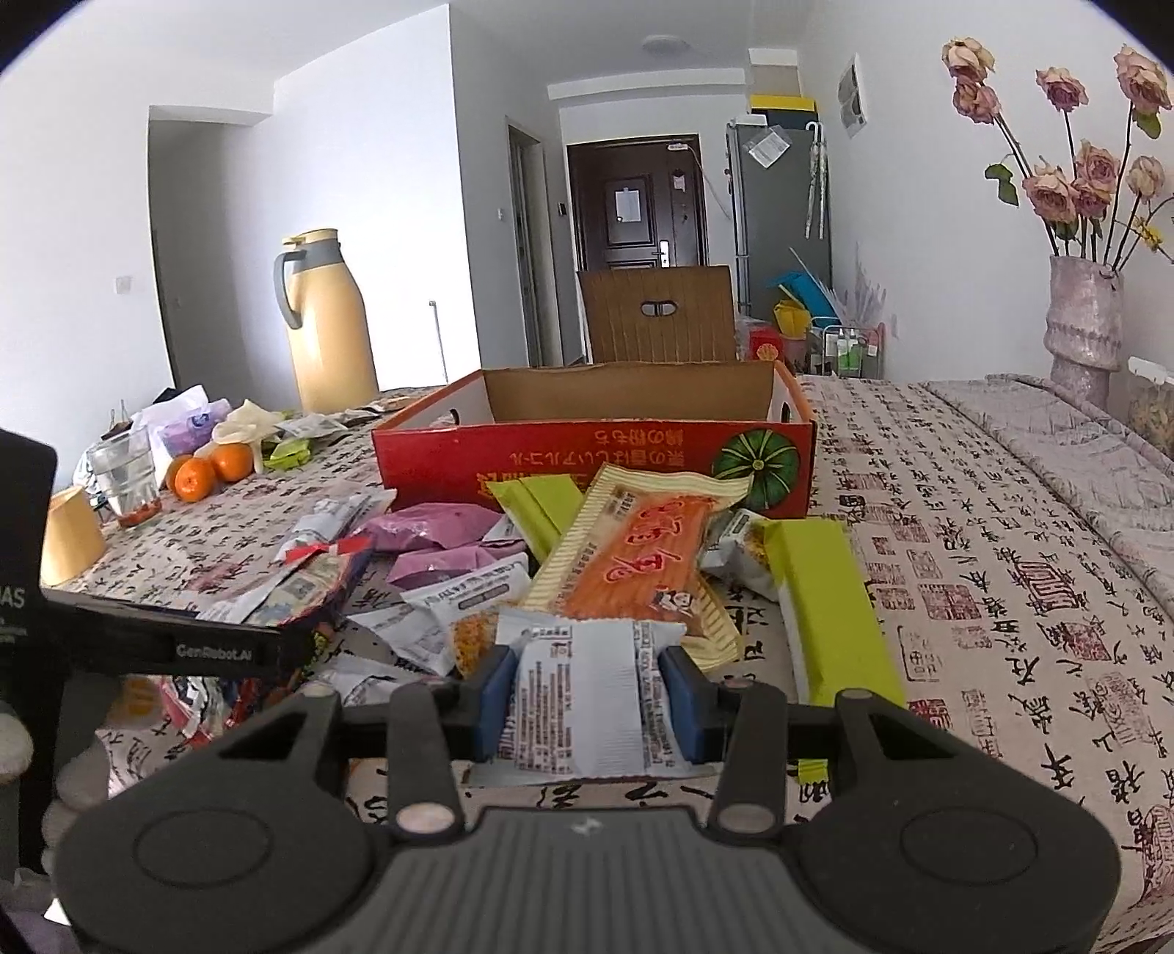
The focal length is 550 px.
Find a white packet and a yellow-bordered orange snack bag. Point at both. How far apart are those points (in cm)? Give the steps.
White packet: at (735, 555), depth ≈ 27.9 cm
Yellow-bordered orange snack bag: at (625, 561), depth ≈ 24.9 cm
Offset in the image plane ≈ 6.0 cm
Depth offset = 27.9 − 24.9 = 3.0 cm
Total distance = √(offset in the image plane² + depth offset²) = √(6.0² + 3.0²) = 6.7 cm
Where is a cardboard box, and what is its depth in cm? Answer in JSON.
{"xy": [743, 405], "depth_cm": 53.8}
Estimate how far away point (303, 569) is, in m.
0.275
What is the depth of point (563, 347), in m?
4.261
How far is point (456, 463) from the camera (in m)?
0.389
